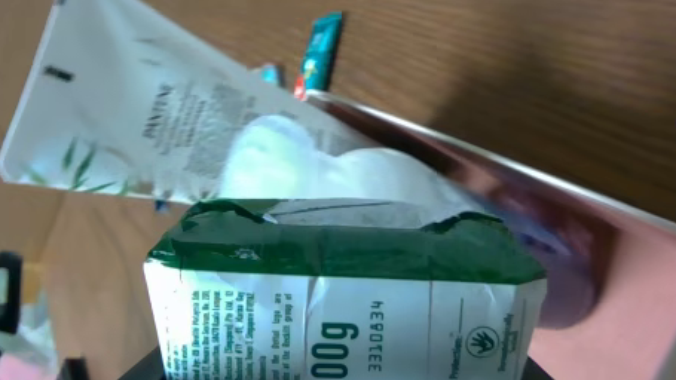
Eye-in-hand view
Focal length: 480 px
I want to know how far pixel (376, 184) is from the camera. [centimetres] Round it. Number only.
13
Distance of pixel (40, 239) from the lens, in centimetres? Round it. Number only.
89
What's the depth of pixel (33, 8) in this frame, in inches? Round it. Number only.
30
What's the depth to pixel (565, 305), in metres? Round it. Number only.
0.21
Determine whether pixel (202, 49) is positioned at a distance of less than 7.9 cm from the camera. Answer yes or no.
No.
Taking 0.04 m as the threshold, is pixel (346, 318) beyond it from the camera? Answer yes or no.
Yes.
